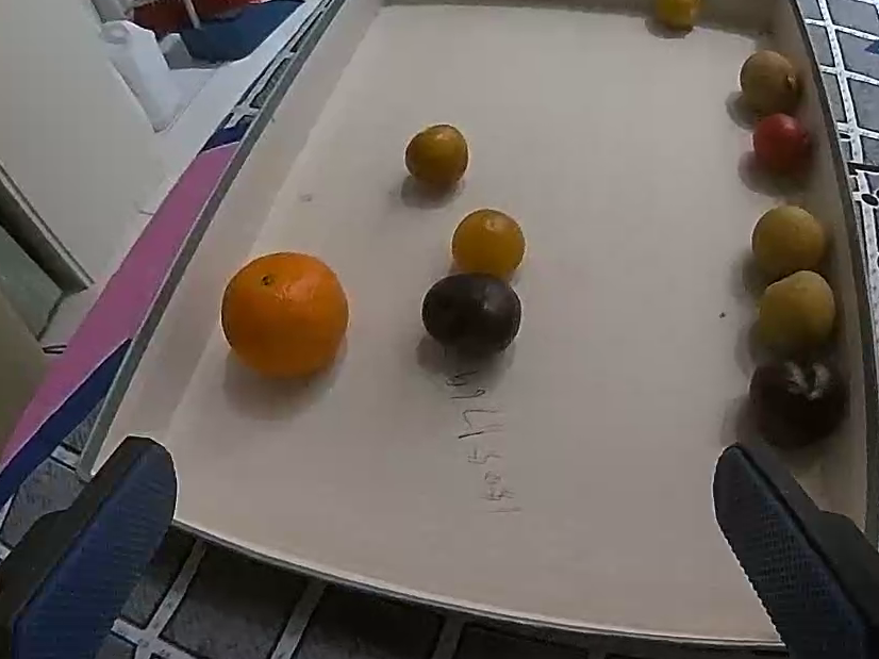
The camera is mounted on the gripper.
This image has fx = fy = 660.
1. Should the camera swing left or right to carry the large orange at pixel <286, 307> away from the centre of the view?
right
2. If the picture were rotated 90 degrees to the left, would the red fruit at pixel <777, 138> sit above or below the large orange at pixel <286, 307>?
above
